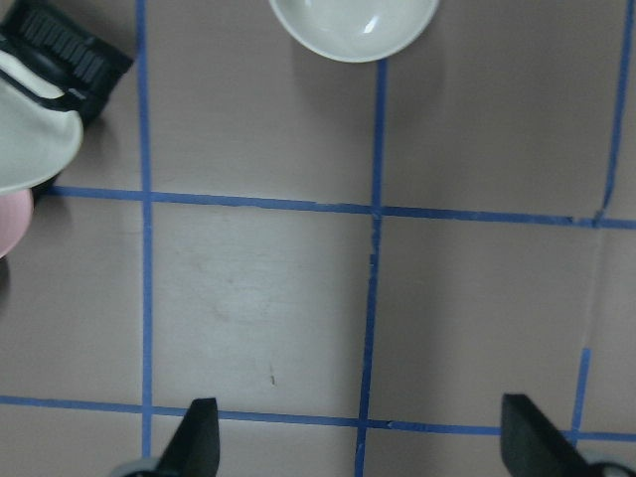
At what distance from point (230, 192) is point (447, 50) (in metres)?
0.261

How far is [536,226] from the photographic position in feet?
1.609

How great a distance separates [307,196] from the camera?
486mm

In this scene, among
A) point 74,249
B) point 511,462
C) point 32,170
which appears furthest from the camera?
point 74,249

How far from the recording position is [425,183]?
48.4 centimetres

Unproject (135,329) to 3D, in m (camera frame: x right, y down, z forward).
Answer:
(-0.210, 0.102, 0.513)

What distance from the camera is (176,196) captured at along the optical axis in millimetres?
486

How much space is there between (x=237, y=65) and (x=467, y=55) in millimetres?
228

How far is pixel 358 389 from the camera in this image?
0.526 meters

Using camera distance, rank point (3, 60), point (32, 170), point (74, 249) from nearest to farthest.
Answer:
1. point (32, 170)
2. point (3, 60)
3. point (74, 249)

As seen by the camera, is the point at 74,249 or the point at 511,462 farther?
the point at 74,249

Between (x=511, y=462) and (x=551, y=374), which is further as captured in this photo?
(x=551, y=374)

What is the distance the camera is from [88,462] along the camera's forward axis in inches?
21.38

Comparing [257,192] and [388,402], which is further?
[388,402]

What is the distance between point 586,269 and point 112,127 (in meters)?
0.519

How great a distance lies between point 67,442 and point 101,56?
1.418ft

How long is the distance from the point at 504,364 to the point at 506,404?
419 mm

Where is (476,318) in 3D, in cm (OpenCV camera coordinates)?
(16.5, 8.9, 51.1)

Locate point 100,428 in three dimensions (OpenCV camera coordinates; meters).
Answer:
(-0.261, 0.222, 0.536)

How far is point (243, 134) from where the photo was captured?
0.474 metres

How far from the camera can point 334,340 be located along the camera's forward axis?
51.6 cm

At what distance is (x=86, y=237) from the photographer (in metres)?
0.494

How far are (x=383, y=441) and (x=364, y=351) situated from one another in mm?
115
